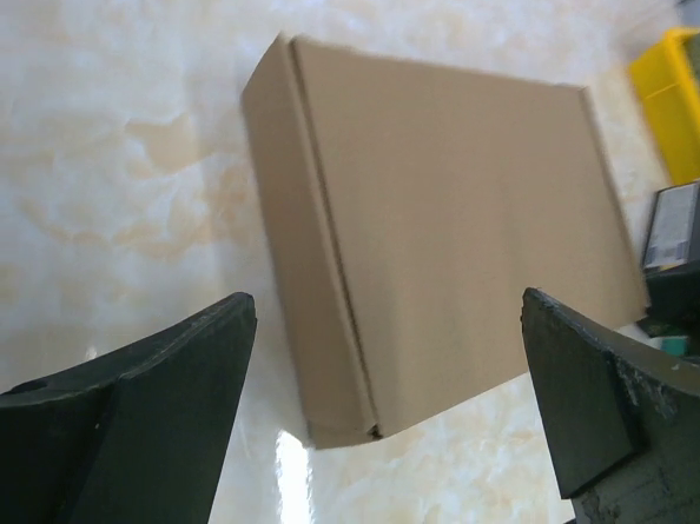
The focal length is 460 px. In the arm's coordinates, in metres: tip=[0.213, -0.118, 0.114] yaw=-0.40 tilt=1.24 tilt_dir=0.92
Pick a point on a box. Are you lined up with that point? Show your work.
Box: at (428, 191)
Going straight down, the gripper lands at: (264, 329)
Offset right in the picture ≈ 0.059 m
Offset up in the picture ≈ 0.068 m
Picture right, in the arm's axes = (cos(yaw), sin(yaw)) = (cos(-0.40), sin(-0.40)) = (0.921, -0.389)
Picture up, in the arm's axes = (-sin(yaw), cos(yaw)) = (0.389, 0.921)
Move = offset right * picture right + offset up * picture up = 0.059 * (0.921, -0.389) + 0.068 * (0.389, 0.921) = (0.081, 0.040) m
Goal = tip + move = (0.213, -0.118) + (0.081, 0.040) = (0.294, -0.078) m
Distance to move = sqrt(0.081^2 + 0.040^2) = 0.090 m
Lined up (within 0.02 m)? 0.090 >= 0.02, so no
